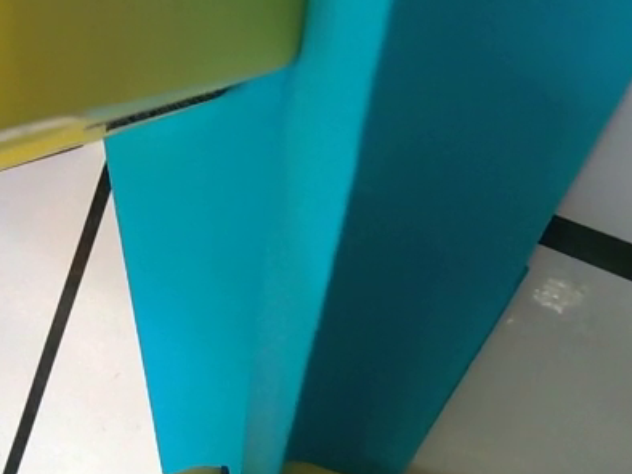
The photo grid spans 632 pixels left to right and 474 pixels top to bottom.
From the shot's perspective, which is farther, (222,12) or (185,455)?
(185,455)

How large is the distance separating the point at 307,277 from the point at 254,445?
0.094ft

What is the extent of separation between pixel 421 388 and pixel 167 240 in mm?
51

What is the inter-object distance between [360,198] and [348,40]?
0.063 feet

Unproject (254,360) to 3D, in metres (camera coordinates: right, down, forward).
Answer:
(-0.010, 0.020, 0.099)

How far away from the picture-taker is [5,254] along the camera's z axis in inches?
5.16

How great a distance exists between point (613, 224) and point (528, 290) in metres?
0.01

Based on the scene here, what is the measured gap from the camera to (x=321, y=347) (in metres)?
0.08

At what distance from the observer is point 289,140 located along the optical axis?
0.10 meters

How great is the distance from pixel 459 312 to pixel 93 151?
7.6 centimetres

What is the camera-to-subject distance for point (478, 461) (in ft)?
0.28

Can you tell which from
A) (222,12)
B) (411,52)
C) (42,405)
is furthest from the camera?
(42,405)

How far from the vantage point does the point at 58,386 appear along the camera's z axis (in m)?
0.12

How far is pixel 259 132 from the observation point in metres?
0.10

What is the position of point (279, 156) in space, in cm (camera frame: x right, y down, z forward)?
(-0.6, -1.2, 9.8)

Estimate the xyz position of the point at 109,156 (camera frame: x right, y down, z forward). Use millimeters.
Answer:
(-39, -15, 116)

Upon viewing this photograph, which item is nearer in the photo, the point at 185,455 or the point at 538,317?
the point at 538,317

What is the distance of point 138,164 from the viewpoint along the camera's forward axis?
0.370 ft

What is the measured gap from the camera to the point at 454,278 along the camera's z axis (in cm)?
8.2

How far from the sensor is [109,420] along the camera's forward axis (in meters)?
0.11

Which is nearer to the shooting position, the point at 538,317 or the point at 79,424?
the point at 538,317

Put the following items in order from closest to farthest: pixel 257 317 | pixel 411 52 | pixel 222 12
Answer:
1. pixel 222 12
2. pixel 411 52
3. pixel 257 317
